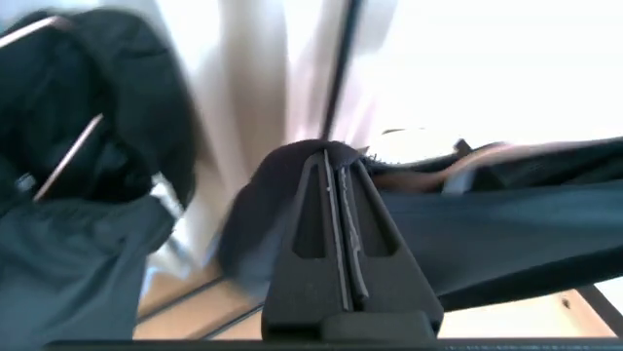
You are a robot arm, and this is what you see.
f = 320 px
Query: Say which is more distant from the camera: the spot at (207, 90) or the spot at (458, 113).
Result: spot at (458, 113)
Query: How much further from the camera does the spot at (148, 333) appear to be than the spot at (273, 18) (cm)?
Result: 55.8
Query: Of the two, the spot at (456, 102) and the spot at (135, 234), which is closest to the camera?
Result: spot at (135, 234)
